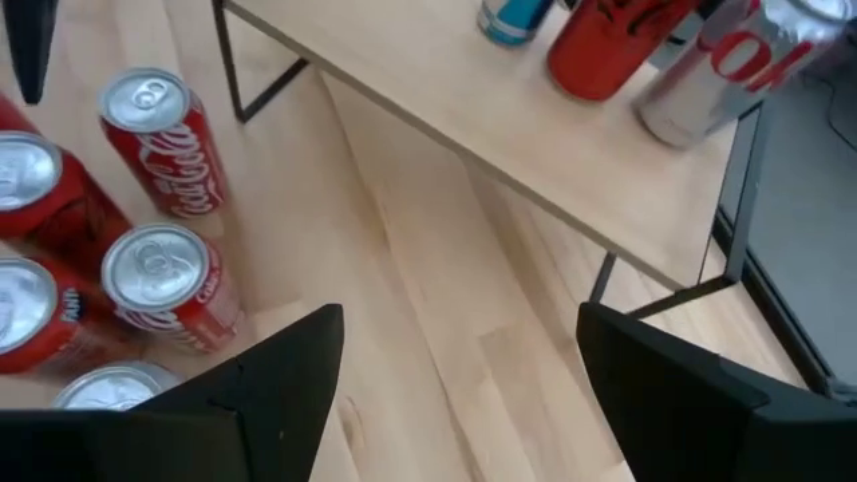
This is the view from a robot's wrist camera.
A gripper closing on the silver-and-red can at (153,113) needs an opening of about 6 centimetres.
Judging from the image, the silver-and-red can at (153,113) is about 13 centimetres long.
From where the picture was taken, the silver-and-red can at (153,113) is about 29 centimetres away.
